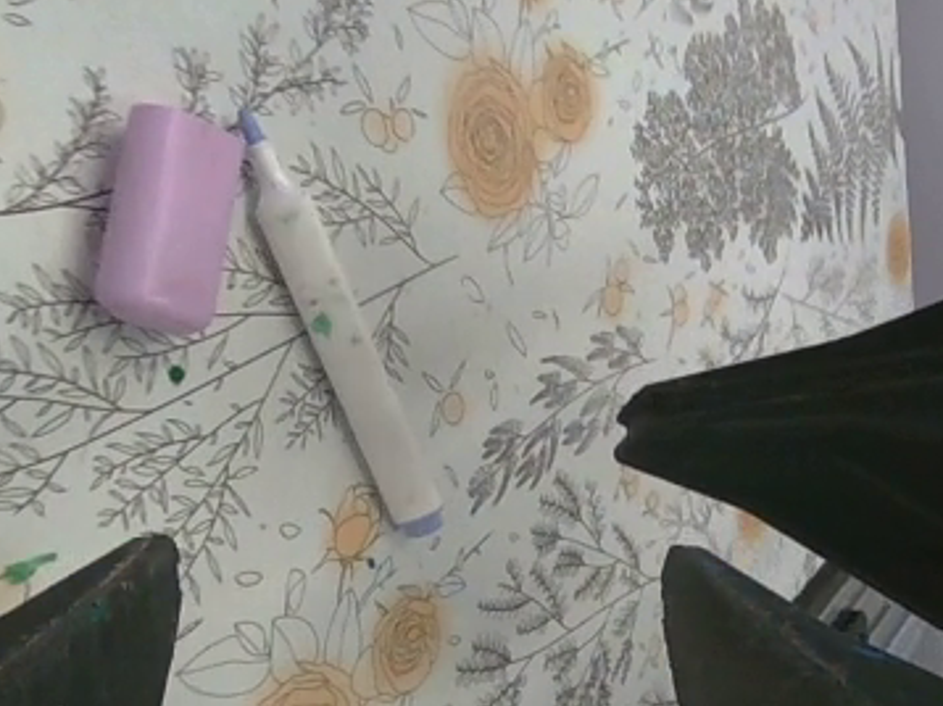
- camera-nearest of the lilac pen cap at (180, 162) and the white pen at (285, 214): the lilac pen cap
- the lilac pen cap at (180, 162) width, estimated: 2.2 cm
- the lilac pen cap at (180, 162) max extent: 4.1 cm
